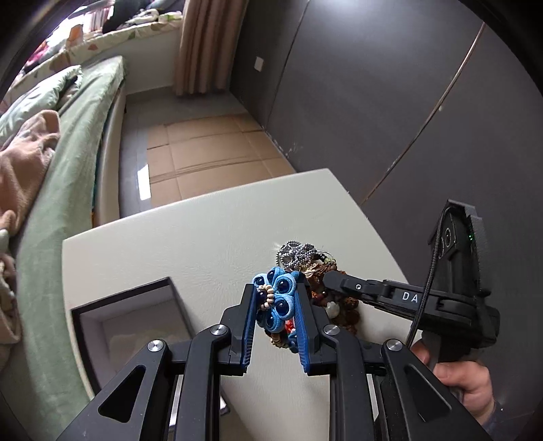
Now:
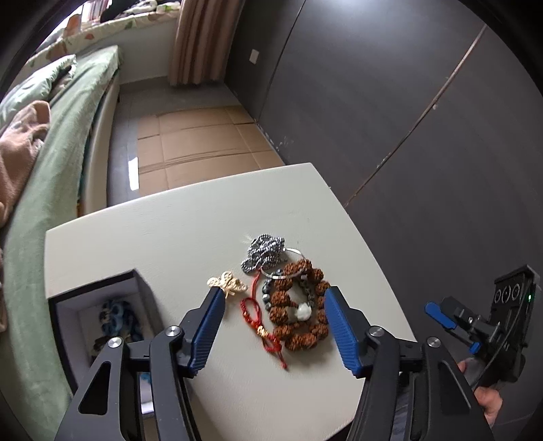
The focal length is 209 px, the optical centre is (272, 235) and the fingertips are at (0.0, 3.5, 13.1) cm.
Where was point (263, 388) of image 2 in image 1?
[294, 387]
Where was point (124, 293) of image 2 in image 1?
[155, 302]
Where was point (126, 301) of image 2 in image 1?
[156, 309]
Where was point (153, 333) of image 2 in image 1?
[190, 336]
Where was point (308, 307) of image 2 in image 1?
[337, 306]
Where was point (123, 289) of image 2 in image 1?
[155, 297]
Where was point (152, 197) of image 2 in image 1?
[172, 206]
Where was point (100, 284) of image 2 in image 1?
[131, 293]
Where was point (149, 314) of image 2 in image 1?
[185, 320]
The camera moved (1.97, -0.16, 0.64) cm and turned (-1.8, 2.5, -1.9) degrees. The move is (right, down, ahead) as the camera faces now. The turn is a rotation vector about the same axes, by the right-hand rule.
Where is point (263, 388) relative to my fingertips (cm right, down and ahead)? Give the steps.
In image 1: (294, 387)
Lens distortion: too large to triangulate
Depth ≈ 17.1 cm
Right of the camera ≈ -1.0 cm
Down from the camera ≈ 15.5 cm
Offset = (right, down, depth) - fingertips = (-1.0, 15.5, 17.1) - (0.0, 3.5, 13.1) = (-1.0, 12.0, 4.0) cm
If I closed now, would that point be between the fingertips? no
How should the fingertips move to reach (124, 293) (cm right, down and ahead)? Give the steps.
In image 1: (155, 302)
Lens distortion: too large to triangulate
Depth ≈ 16.1 cm
Right of the camera ≈ -14.6 cm
Down from the camera ≈ 5.7 cm
Offset = (right, down, depth) - fingertips = (-14.6, 5.7, 16.1) - (0.0, 3.5, 13.1) = (-14.6, 2.2, 3.0) cm
If I closed now, would that point be between the fingertips? no
